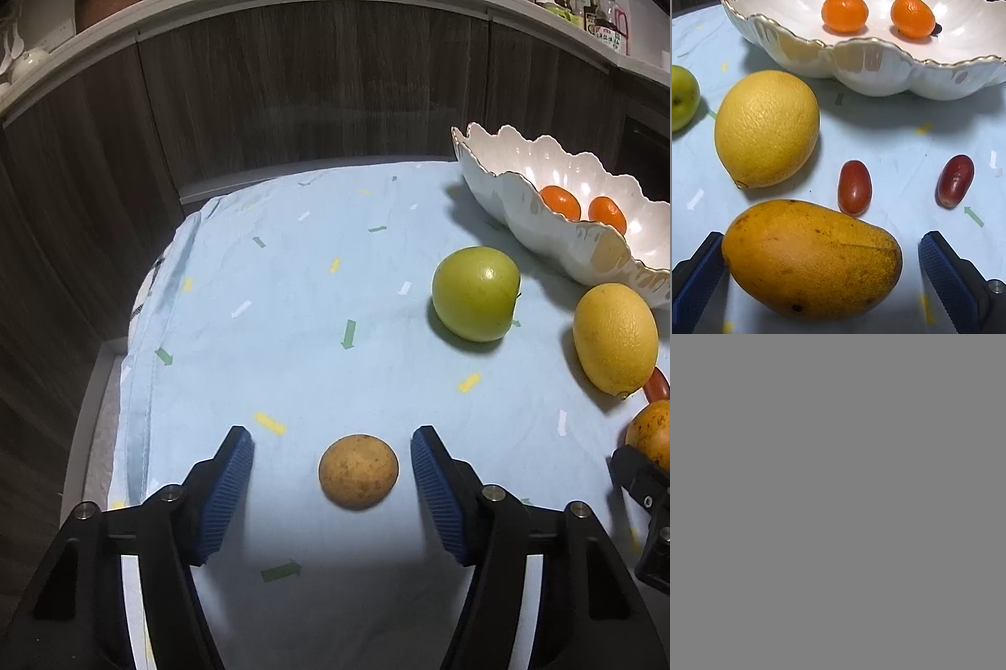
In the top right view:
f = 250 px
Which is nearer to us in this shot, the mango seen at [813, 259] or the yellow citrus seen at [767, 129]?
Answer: the mango
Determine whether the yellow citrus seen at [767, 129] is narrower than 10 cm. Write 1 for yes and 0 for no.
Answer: 1
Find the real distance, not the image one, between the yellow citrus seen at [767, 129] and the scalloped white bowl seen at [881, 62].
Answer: 6.2 cm
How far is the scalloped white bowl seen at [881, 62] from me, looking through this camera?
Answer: 11.0 cm
